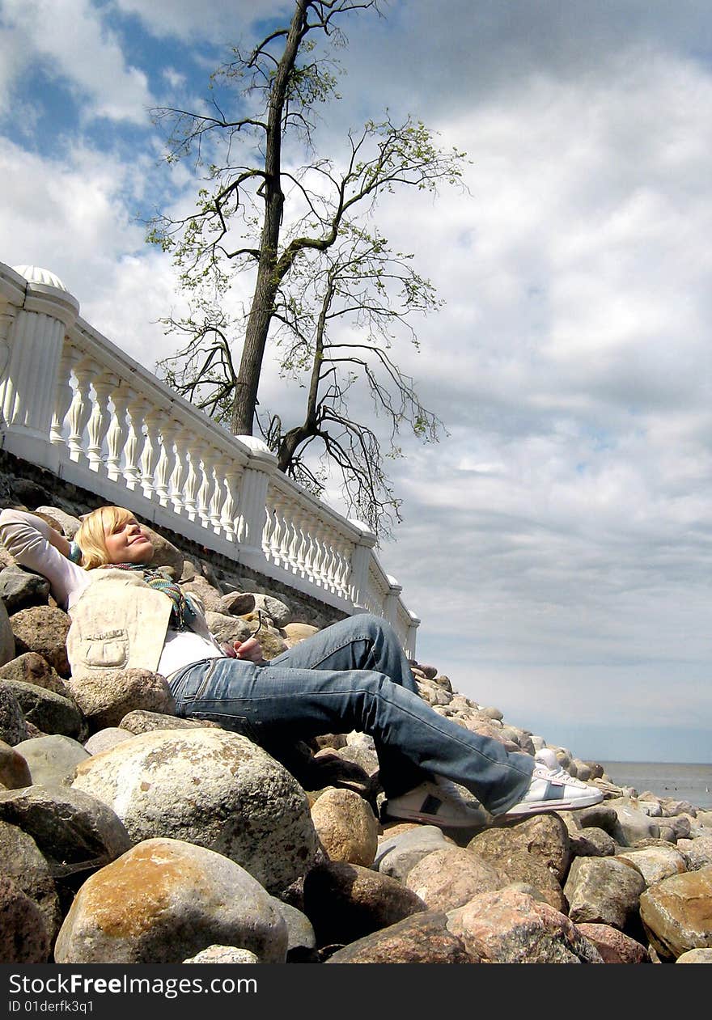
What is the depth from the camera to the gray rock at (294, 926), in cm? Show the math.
Opposite edges: (273, 897), (288, 954)
True size parallel to the image plane: about 14.6 cm
Size in the image = sqrt((288 - 273)^2 + (954 - 897)^2) = 59 px
Focal length: about 950 px
Distance = focal length * true size / size in the image = 950 * 14.6 / 59 = 235.1 cm
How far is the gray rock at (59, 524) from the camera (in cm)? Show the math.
Opposite edges: (36, 508), (74, 535)
True size parallel to the image plane: about 26.4 cm
Size in the image = sqrt((74 - 36)^2 + (535 - 508)^2) = 47 px
Distance = focal length * true size / size in the image = 950 * 26.4 / 47 = 533.6 cm
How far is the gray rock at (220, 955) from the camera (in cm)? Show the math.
Opposite edges: (184, 960), (258, 959)
True size parallel to the image plane: about 14.5 cm
Size in the image = sqrt((258 - 184)^2 + (960 - 959)^2) = 74 px
Distance = focal length * true size / size in the image = 950 * 14.5 / 74 = 186.1 cm
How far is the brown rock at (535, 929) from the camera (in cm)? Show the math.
Opposite edges: (447, 915), (603, 962)
True size parallel to the image plane: about 40.8 cm
Size in the image = sqrt((603 - 447)^2 + (962 - 915)^2) = 163 px
Distance = focal length * true size / size in the image = 950 * 40.8 / 163 = 237.8 cm
